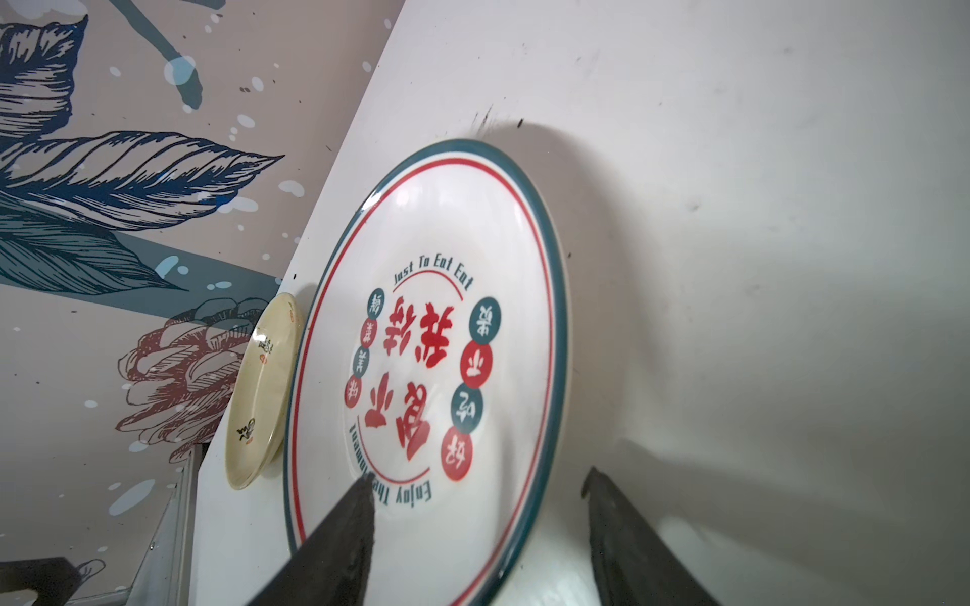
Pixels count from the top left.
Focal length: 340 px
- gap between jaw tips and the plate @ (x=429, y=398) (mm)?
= 61
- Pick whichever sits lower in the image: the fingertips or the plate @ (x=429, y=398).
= the fingertips
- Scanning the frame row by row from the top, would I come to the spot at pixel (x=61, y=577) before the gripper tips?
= no
